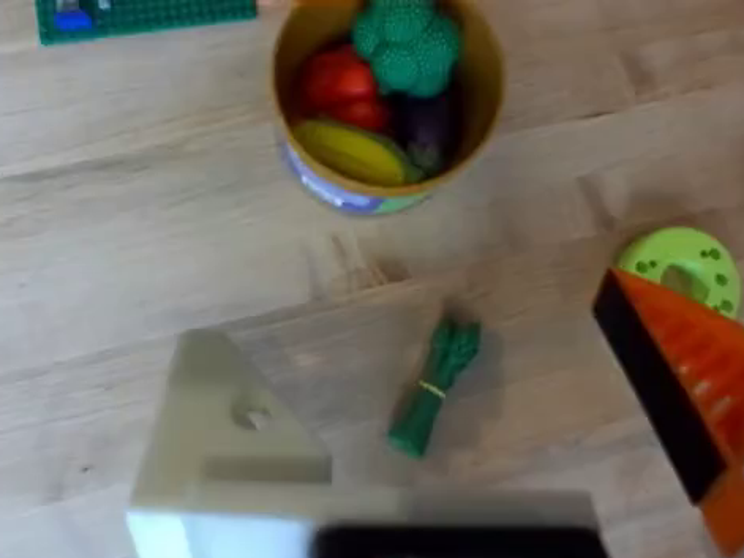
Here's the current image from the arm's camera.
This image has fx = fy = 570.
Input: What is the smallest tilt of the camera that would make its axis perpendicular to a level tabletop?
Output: 14 degrees.
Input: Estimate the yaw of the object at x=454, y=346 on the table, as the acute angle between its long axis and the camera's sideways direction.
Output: 62 degrees.
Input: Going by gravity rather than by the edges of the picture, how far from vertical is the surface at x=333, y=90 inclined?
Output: 62 degrees.
